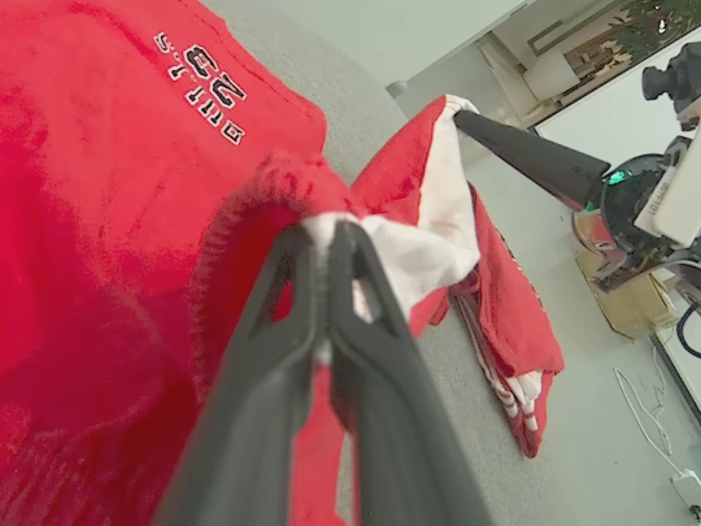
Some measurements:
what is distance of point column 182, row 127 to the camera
25.3 cm.
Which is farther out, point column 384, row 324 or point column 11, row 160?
Point column 11, row 160.
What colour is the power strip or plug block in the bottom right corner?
White
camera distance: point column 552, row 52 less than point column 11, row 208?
No.
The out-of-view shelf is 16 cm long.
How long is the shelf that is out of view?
16 cm
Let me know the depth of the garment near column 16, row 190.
16.5 cm.
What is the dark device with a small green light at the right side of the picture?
A robot arm with a gripper
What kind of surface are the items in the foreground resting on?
They are resting on a plain grey surface.
